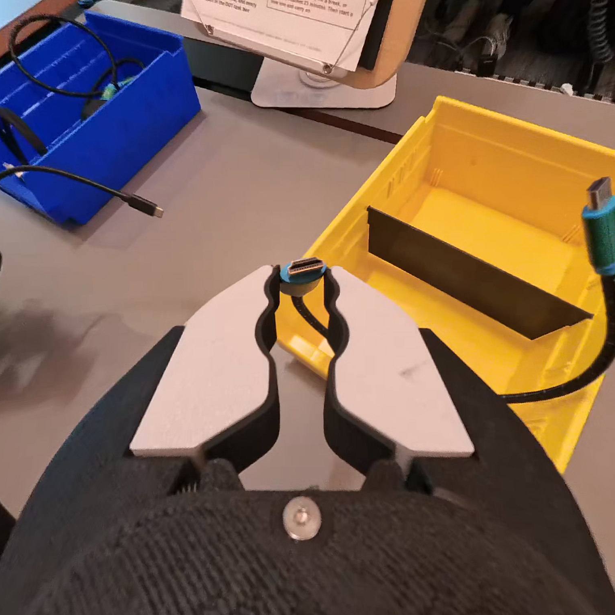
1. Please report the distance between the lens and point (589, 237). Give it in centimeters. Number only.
13.7
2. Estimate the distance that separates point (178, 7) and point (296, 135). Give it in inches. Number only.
97.8
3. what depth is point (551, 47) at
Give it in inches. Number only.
58.3
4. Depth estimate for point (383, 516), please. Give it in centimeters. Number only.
5.2
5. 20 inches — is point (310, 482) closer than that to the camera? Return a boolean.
True
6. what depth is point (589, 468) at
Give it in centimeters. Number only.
28.1
